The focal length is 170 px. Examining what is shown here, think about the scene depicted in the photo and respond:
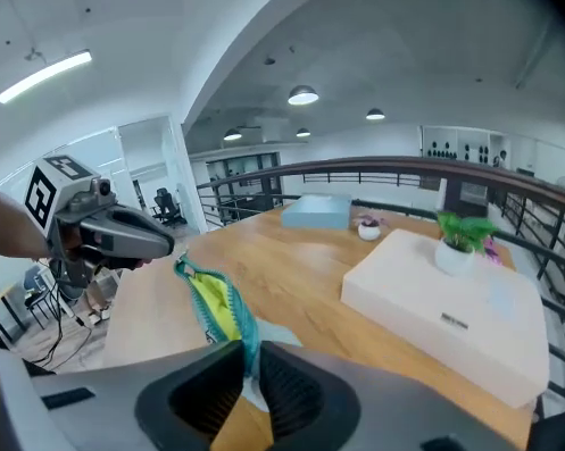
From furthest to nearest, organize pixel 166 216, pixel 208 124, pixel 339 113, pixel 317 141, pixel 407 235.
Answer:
pixel 317 141 > pixel 339 113 > pixel 208 124 > pixel 166 216 > pixel 407 235

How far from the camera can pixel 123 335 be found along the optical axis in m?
0.208

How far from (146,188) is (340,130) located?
6486 millimetres

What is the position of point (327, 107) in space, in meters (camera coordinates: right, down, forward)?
(1.587, -3.962, 5.402)

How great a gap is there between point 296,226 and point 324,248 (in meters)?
0.198

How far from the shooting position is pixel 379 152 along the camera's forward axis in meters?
5.342

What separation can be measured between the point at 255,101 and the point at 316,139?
2.807 m

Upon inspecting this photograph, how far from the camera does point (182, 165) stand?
8.433 ft

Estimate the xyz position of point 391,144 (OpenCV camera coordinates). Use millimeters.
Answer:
(3446, -2602, 5021)

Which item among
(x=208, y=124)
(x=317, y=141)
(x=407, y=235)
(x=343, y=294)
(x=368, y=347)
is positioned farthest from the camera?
(x=317, y=141)

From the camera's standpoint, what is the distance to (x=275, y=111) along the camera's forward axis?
17.434 ft

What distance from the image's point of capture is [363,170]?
84.8 cm

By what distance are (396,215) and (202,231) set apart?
3059 mm

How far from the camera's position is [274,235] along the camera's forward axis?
1.956 ft

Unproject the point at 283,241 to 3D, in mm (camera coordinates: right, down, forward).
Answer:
(4, 50, 541)

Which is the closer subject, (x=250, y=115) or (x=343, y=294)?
(x=343, y=294)

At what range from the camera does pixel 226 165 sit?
6.071 m

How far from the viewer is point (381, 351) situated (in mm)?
177

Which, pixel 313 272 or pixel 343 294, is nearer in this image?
pixel 343 294

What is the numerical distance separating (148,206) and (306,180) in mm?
6181

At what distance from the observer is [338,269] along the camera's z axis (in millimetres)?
367

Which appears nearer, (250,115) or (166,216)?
(166,216)

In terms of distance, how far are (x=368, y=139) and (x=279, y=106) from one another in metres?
3.026
